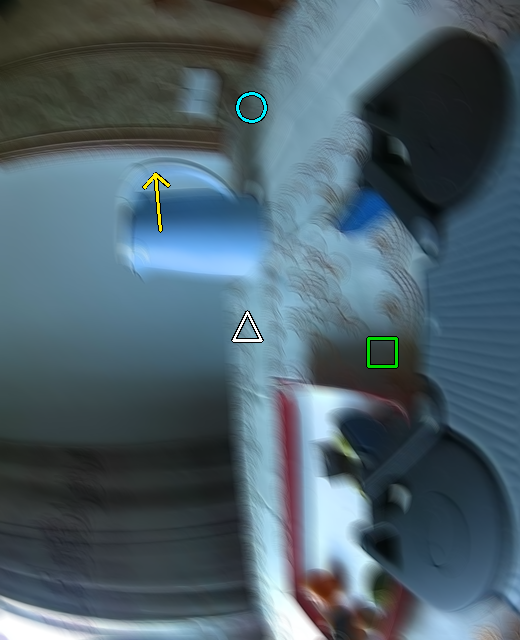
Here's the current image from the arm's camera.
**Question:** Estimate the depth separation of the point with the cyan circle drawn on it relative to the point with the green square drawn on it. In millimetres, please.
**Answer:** The point with the cyan circle drawn on it sits 314mm further back.

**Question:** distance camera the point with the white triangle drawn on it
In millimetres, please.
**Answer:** The camera is 560mm from the point with the white triangle drawn on it.

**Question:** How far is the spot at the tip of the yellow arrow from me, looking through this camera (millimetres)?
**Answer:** Roughly 393mm from the viewpoint.

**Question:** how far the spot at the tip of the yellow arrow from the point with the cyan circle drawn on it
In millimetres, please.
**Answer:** Best guess: 316mm.

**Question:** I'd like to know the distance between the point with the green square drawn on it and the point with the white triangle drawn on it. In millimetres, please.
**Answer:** Close to 362mm.

